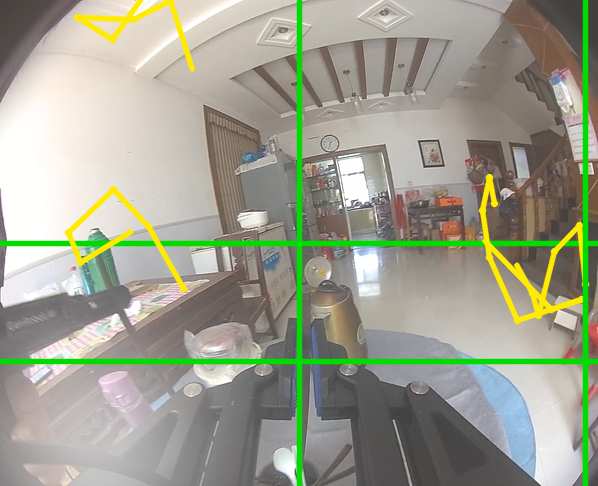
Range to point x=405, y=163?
3.84 metres

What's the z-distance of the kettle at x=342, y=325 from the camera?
0.49 metres

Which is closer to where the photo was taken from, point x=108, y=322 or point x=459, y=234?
point x=108, y=322

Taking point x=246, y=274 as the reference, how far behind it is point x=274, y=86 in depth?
0.72 metres

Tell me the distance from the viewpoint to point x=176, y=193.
1.86 metres

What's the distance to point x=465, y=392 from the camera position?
0.34 metres

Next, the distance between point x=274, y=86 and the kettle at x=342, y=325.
3.19 metres

